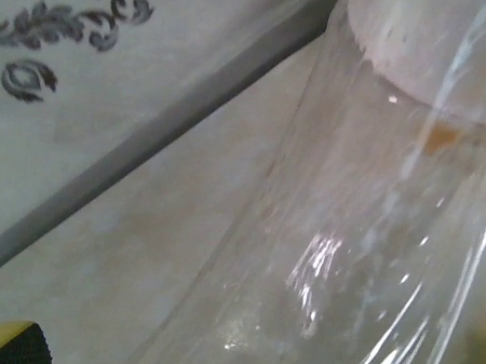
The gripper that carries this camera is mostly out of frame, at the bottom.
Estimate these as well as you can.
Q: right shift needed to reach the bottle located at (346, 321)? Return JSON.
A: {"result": true}
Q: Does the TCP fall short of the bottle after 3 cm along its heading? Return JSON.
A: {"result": false}
